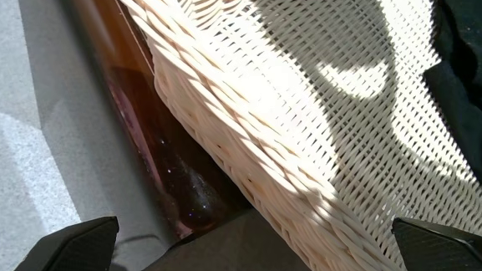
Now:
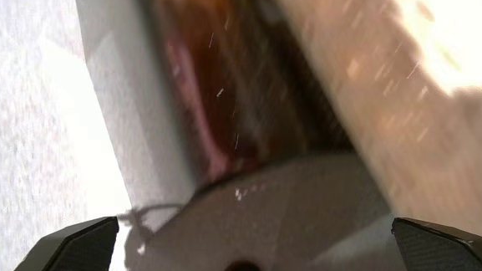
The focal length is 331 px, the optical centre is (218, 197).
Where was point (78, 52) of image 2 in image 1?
[33, 121]
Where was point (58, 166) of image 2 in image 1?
[21, 229]
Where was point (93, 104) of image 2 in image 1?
[50, 167]
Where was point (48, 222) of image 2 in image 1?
out of view
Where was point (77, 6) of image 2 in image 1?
[28, 78]
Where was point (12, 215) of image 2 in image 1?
out of view
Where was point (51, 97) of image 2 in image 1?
[9, 164]
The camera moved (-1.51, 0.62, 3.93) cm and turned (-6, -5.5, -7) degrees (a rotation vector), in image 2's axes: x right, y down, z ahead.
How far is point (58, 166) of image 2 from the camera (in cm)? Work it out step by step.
Same point in image 1: (21, 229)
Lens distortion: small
With the camera's turn undone = (21, 229) rotated by (6, 5.5, 7) degrees = (62, 172)
Shift in y = 172 - 166 = 6 px, too small to triangulate
Depth: about 45.1 cm
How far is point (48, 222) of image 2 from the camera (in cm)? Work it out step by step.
Same point in image 1: out of view, so can't triangulate
Depth: about 43.6 cm
